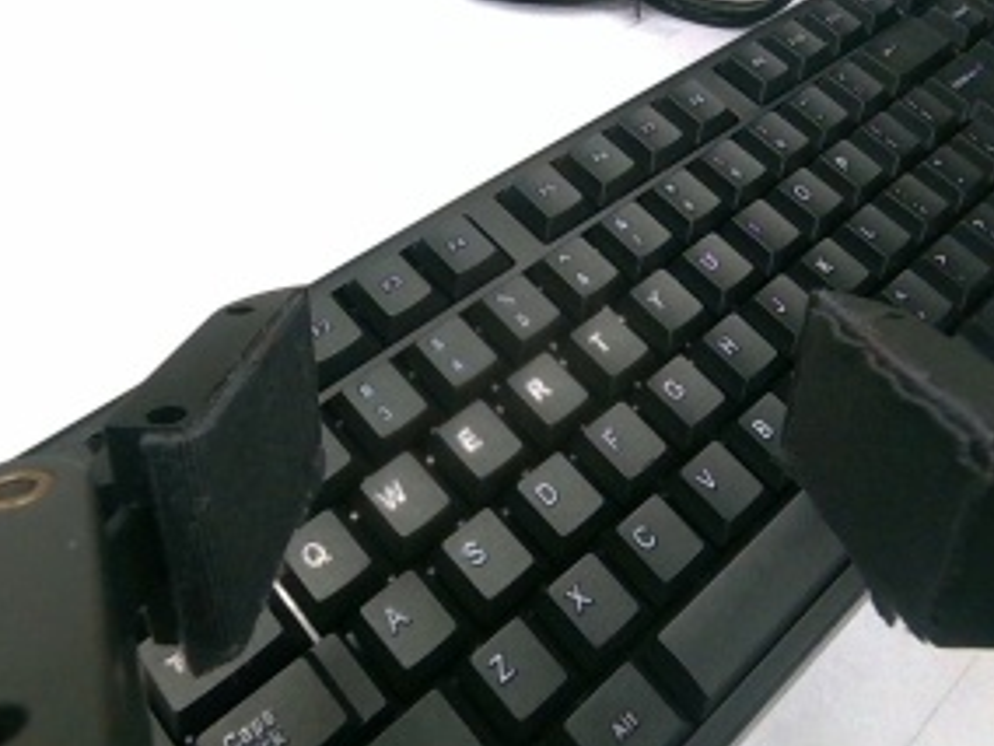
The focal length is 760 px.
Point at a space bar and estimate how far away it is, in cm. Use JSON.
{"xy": [733, 621], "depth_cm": 14.3}
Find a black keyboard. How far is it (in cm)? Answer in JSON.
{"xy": [568, 583], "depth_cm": 14.2}
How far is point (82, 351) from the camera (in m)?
0.176
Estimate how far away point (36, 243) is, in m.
0.189
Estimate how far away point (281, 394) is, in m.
0.098
